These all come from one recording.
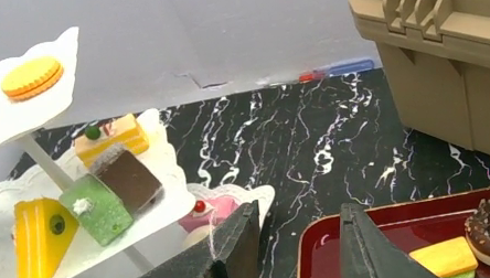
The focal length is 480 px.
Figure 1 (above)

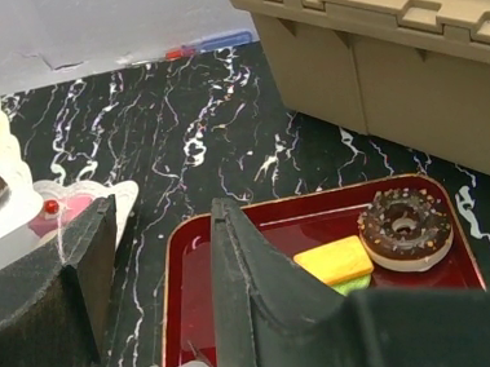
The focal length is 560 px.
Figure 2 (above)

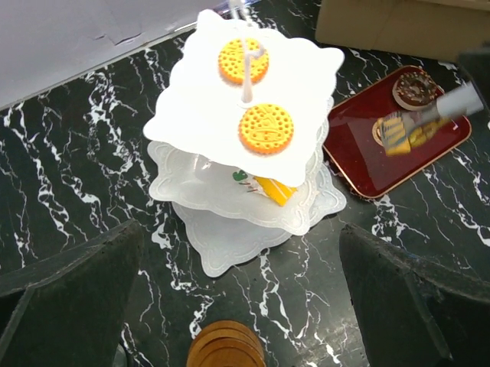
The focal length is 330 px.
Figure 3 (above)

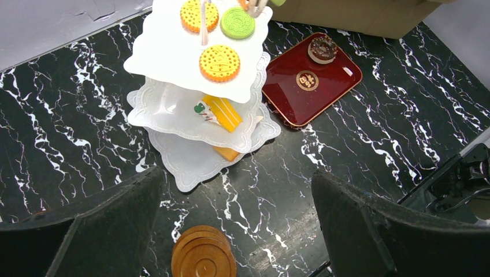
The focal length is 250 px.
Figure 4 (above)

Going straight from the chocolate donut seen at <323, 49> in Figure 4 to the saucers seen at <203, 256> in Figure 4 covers 20.9 in.
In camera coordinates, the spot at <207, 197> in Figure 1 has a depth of 24.4 in.
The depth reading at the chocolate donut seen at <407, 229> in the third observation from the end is 17.7 in.
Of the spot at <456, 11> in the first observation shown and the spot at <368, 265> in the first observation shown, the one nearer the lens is the spot at <368, 265> in the first observation shown.
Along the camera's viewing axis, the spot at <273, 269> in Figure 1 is 19.9 in out.
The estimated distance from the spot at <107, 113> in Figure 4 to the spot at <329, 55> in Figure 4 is 20.6 in.
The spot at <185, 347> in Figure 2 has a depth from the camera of 17.9 in.
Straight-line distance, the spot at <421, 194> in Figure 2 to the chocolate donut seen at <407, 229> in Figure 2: 1.2 in.
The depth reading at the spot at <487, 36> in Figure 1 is 13.9 in.
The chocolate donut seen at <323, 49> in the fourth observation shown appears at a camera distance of 23.9 in.
